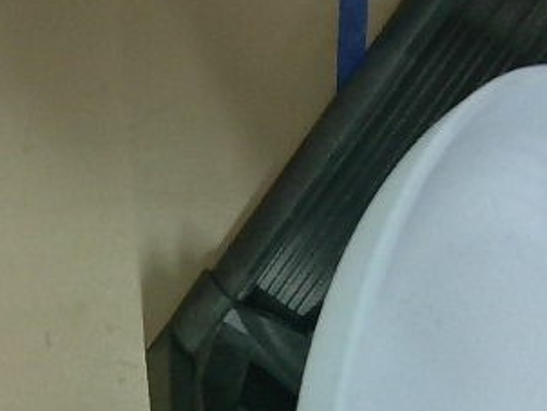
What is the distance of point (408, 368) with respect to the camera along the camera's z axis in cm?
17.7

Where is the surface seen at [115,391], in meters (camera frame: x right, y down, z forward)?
(-0.061, 0.072, 0.320)

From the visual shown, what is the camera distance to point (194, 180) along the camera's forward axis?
30.0cm

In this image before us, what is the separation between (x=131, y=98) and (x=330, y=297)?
0.153m

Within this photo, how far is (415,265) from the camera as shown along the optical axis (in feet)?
0.580

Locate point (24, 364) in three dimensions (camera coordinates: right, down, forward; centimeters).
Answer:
(-9.3, 6.0, 31.0)

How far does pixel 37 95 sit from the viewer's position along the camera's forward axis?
0.921ft

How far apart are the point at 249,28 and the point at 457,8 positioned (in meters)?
0.069

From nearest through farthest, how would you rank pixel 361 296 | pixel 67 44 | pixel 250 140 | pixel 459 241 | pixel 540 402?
pixel 361 296
pixel 459 241
pixel 540 402
pixel 67 44
pixel 250 140

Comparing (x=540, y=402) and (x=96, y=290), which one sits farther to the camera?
(x=96, y=290)

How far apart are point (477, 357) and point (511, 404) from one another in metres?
0.019

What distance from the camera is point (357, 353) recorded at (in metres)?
0.148

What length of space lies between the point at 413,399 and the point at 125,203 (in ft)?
0.494

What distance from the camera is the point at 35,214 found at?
0.961ft

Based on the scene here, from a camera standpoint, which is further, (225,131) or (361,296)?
(225,131)

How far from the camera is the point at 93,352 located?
0.313 meters

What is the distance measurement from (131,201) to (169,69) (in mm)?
49

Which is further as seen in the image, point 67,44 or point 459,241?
point 67,44

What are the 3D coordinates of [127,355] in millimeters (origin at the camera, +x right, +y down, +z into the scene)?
(-55, 57, 316)

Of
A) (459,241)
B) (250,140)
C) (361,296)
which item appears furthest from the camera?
(250,140)

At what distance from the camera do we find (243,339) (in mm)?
281

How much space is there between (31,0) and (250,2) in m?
0.073

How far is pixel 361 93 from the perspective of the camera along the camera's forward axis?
28.2cm
